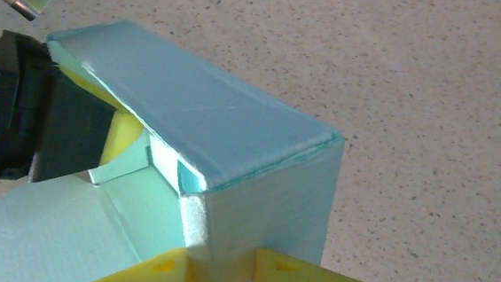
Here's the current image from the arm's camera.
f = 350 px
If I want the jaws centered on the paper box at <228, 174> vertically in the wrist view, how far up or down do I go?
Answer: 31 millimeters up.
